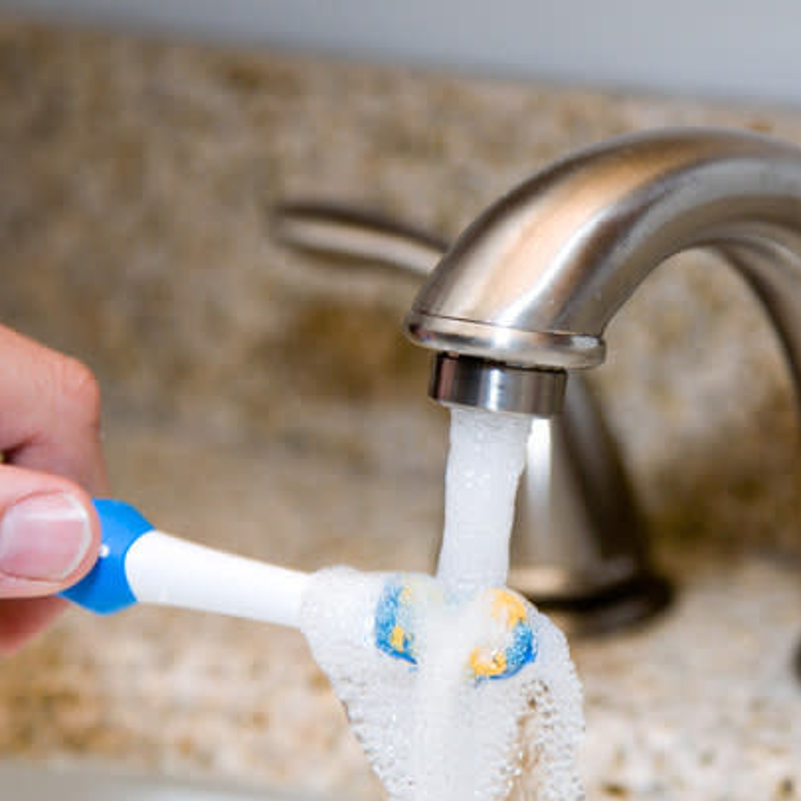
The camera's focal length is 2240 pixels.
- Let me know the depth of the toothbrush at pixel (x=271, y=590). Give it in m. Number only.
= 0.385
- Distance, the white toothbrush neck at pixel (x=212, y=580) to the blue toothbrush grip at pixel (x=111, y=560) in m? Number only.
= 0.019
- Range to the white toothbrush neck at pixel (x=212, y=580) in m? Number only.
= 0.385
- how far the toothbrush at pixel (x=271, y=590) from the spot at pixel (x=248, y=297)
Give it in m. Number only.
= 0.220
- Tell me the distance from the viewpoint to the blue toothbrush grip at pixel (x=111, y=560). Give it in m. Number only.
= 0.389
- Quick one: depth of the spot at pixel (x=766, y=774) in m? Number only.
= 0.428
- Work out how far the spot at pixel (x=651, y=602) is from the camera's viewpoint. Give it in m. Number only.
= 0.503
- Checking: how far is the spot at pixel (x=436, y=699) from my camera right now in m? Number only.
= 0.367
